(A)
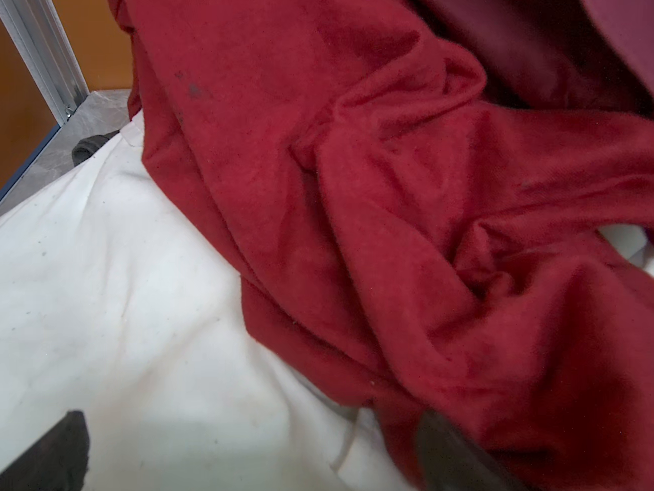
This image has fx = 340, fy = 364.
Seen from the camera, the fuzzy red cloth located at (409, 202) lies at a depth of 137 mm.
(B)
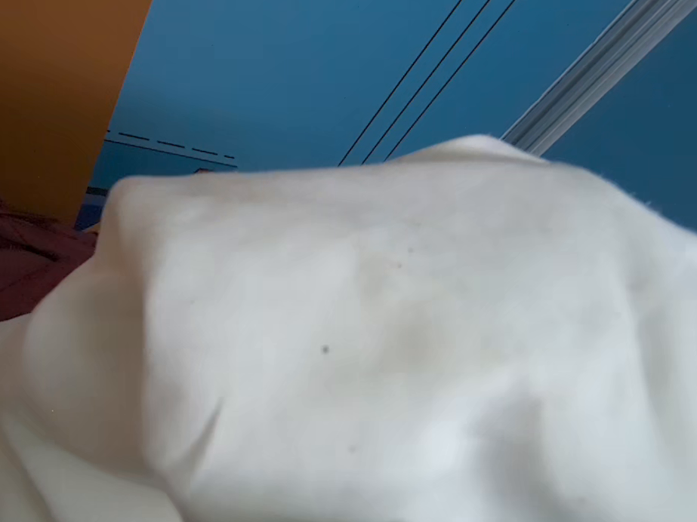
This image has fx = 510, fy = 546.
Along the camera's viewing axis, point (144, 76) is 475 mm out.
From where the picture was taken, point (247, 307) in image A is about 127 mm away.
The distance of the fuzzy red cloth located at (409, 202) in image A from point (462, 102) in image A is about 46 mm.
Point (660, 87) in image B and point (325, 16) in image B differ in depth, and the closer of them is point (325, 16) in image B.
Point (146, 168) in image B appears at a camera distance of 557 mm.
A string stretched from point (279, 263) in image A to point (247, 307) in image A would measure 21 mm.
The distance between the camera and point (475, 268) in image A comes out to 136 mm.
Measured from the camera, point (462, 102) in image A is 148 mm away.
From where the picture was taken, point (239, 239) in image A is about 126 mm away.
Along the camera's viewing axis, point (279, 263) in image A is 123 mm out.
